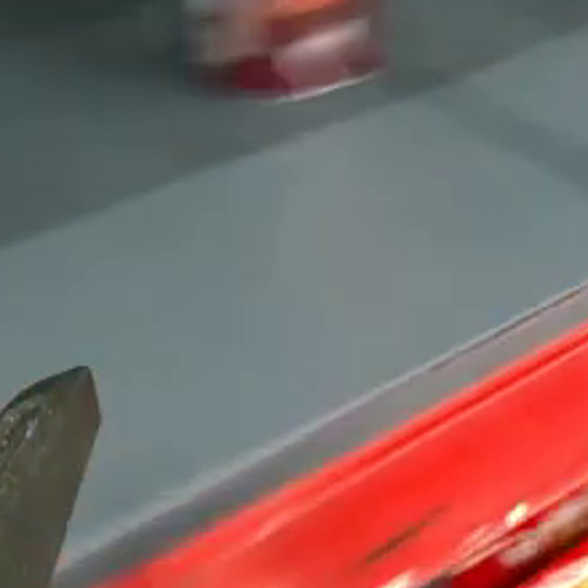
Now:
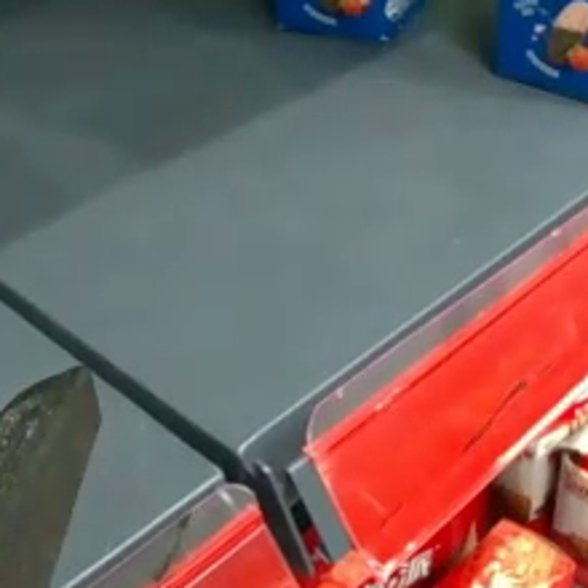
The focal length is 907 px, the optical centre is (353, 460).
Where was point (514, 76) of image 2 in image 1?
out of view
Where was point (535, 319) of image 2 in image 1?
out of view
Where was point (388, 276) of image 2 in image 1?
out of view
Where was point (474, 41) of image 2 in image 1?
out of view
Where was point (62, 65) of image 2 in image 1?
out of view
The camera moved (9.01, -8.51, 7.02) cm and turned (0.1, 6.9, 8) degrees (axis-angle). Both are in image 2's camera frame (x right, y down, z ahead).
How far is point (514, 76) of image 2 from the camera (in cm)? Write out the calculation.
Match in image 1: out of view, so can't triangulate
Depth ≈ 33.2 cm
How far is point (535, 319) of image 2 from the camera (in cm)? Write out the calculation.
Match in image 1: out of view, so can't triangulate
Depth ≈ 25.6 cm
